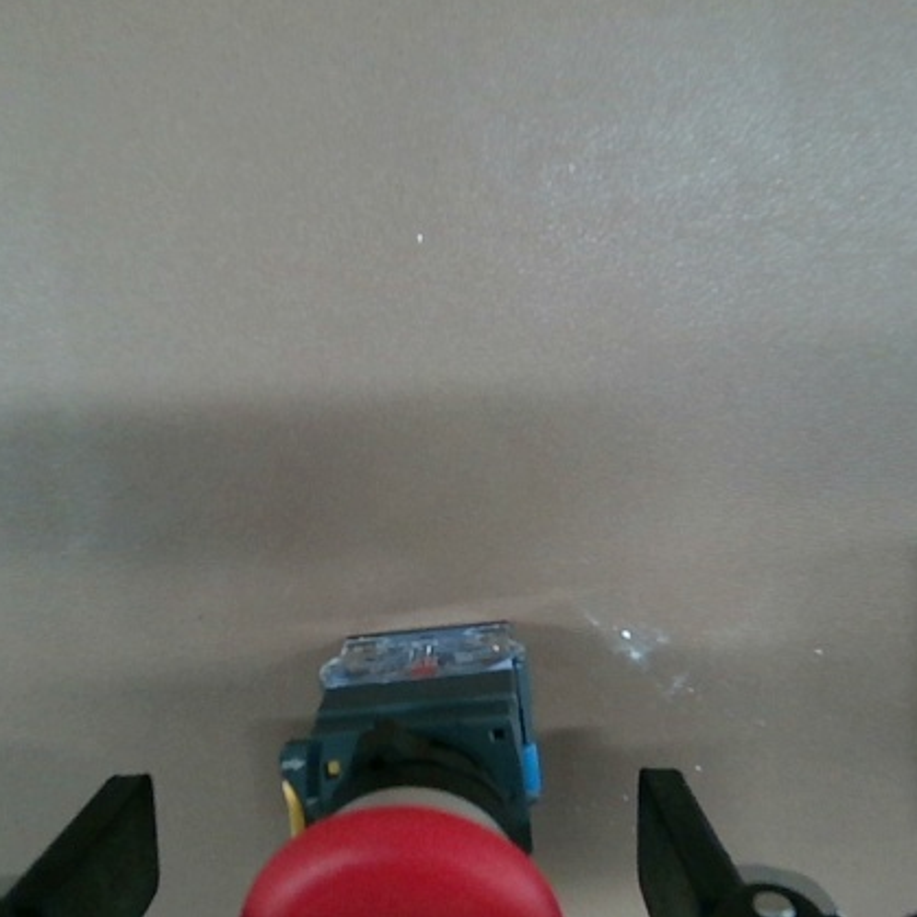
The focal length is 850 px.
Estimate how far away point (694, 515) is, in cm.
16.1
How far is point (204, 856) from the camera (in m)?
0.174
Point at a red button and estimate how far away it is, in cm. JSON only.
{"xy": [390, 896], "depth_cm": 9.3}
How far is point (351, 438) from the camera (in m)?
0.160
